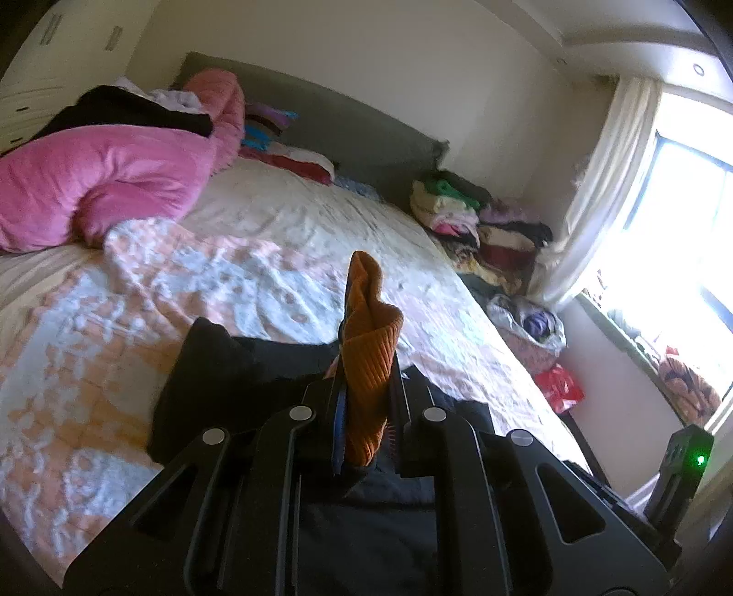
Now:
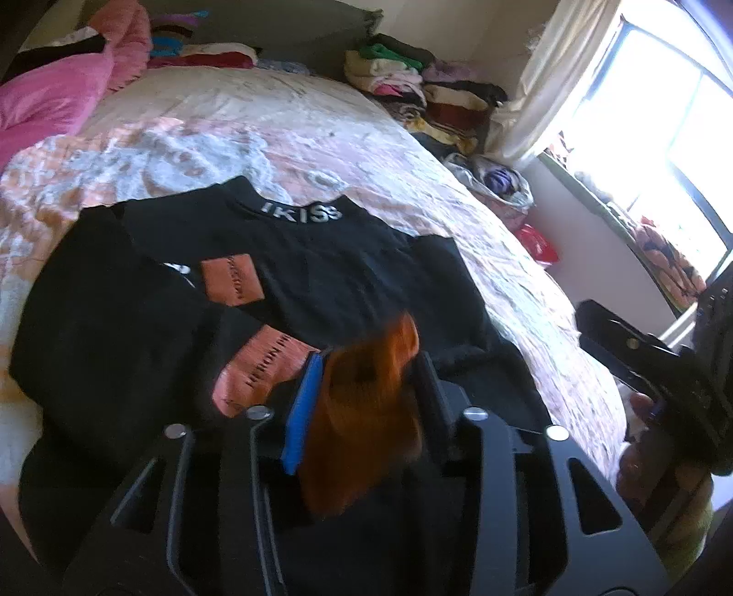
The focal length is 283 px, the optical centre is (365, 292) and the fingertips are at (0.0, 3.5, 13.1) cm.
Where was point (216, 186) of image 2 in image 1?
[325, 346]
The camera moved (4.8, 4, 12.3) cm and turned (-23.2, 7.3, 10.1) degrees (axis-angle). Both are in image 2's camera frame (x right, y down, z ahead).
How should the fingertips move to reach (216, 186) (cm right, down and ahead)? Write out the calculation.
In image 1: (325, 346)
Lens distortion: too large to triangulate
Depth by eye ≈ 23.8 cm
Right of the camera ≈ -14.9 cm
Down from the camera ≈ -10.5 cm
From the fingertips = (right, down, depth) − fingertips = (-14.9, -10.5, 23.8) − (0.0, 3.5, 13.1) = (-14.9, -14.0, 10.7) cm
Would the fingertips close on that exact spot? no
